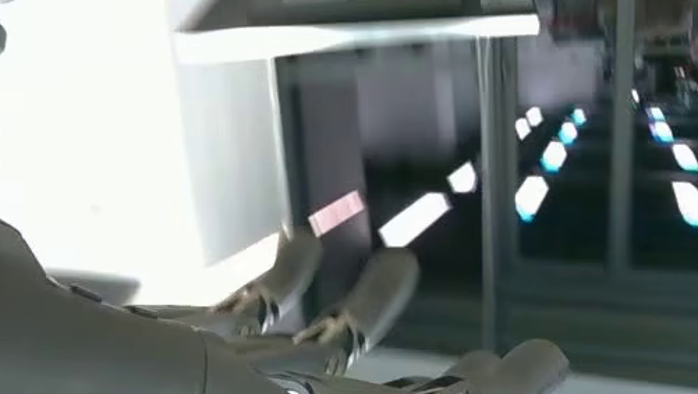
Tell me if the spot at pixel (581, 6) is farther away than the spot at pixel (308, 93). Write 1 for yes and 0 for no.
0
Estimate, in the real 3D scene, the distance from the spot at pixel (633, 372) to the spot at pixel (478, 167). Answer in a sentence.
The distance separating the spot at pixel (633, 372) and the spot at pixel (478, 167) is roughly 124 centimetres.
What's the camera depth reading for the spot at pixel (560, 91)? Answer in a sentence.
The depth at the spot at pixel (560, 91) is 288 centimetres.
